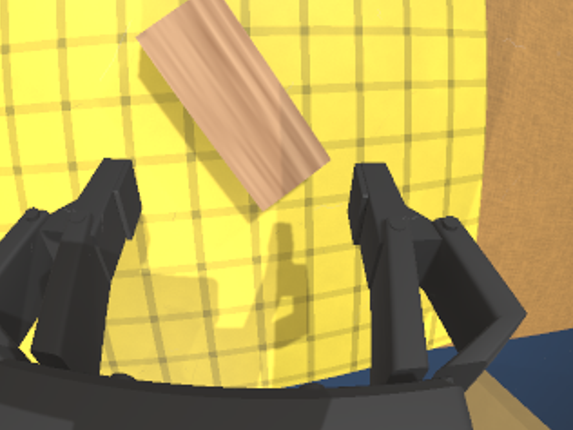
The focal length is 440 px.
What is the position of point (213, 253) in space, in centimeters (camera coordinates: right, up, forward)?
(-4.3, -2.3, 25.5)

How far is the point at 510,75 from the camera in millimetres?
272

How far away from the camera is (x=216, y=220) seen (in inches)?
9.80

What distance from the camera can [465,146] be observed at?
0.28m

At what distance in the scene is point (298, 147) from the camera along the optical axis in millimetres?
207

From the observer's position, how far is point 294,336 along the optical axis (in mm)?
291

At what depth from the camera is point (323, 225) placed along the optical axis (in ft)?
0.88

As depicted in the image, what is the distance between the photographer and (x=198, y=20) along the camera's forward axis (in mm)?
175

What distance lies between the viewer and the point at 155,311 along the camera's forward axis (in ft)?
0.85
